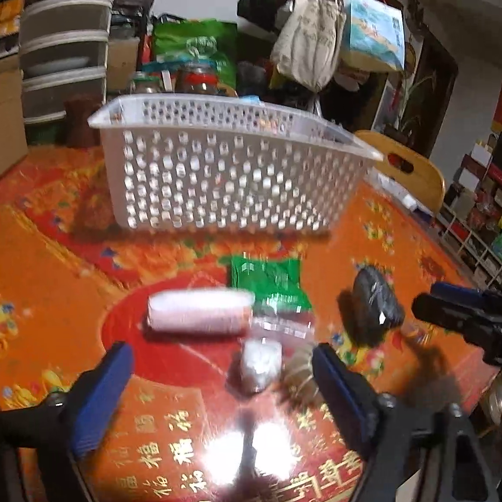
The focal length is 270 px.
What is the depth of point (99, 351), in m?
0.176
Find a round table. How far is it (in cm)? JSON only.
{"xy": [13, 268], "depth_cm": 21.3}
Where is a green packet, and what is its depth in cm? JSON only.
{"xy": [265, 281], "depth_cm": 23.4}
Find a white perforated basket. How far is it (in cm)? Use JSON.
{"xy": [224, 173], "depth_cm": 22.5}
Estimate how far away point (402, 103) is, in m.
1.571
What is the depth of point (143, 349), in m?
0.184
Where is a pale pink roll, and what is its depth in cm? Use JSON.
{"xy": [198, 318], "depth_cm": 18.3}
